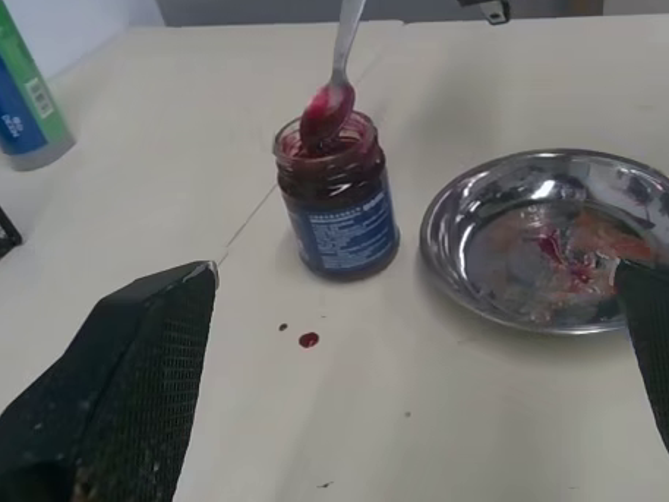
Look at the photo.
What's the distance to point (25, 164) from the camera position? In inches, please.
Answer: I'd say 19.2 in.
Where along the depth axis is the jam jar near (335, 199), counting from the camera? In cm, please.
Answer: Roughly 28.5 cm.
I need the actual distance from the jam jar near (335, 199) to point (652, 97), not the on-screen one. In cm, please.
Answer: It comes to 26.9 cm.
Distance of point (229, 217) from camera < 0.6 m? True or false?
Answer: true
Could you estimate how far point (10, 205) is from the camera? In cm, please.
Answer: Somewhere near 44.9 cm.
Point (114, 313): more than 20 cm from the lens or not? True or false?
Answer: false
